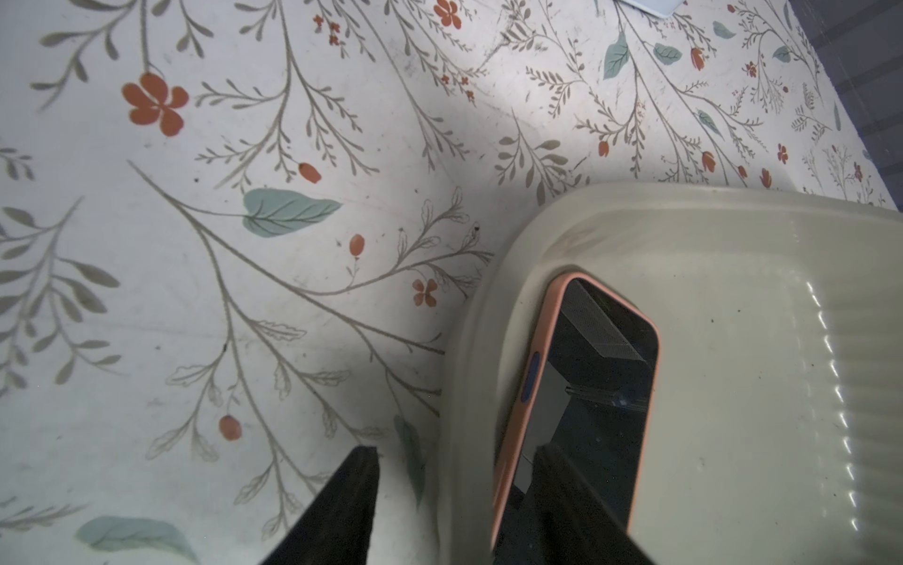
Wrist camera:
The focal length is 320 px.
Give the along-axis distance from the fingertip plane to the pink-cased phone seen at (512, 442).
~23 millimeters.
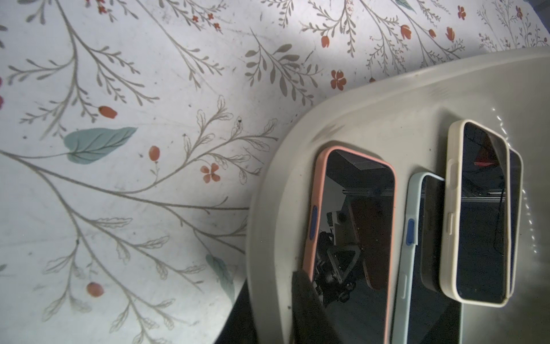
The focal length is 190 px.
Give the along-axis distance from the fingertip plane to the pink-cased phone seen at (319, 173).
~50 millimeters.
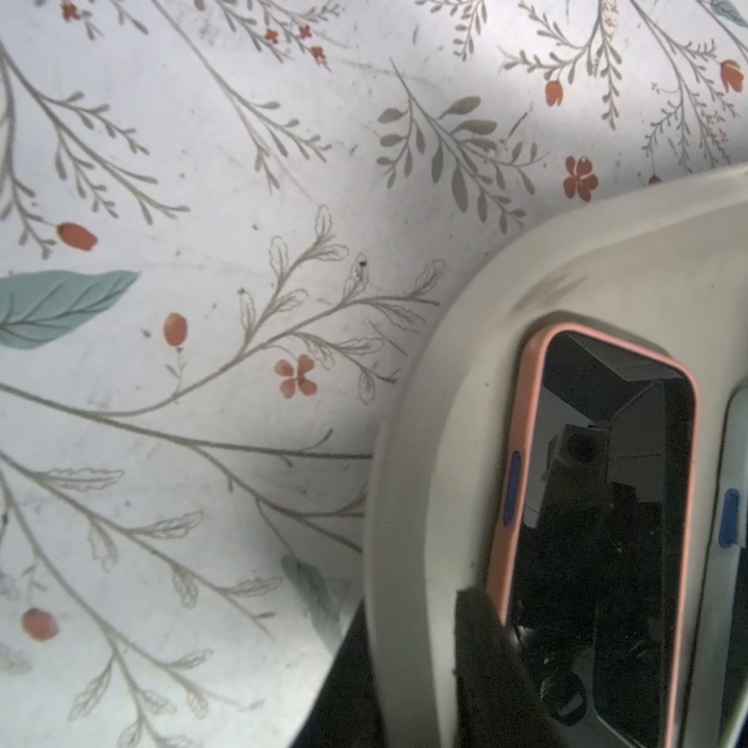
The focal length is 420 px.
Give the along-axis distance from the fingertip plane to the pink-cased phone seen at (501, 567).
~22 millimeters.
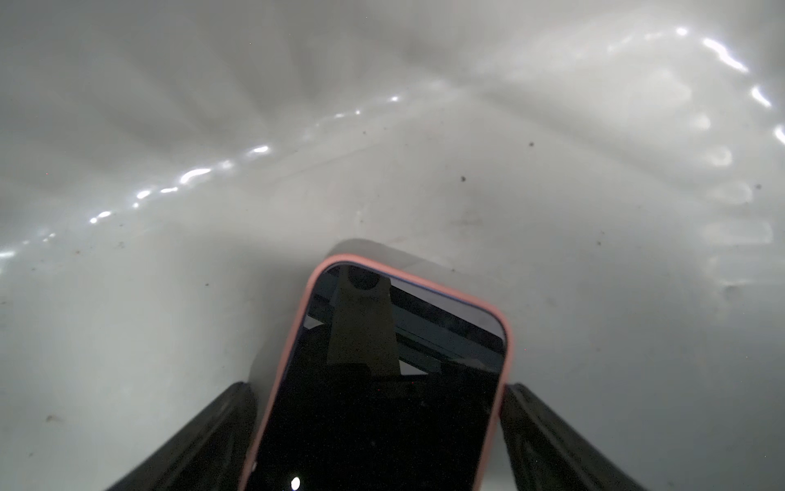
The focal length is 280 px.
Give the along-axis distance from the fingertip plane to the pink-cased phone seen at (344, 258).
~22 millimeters.
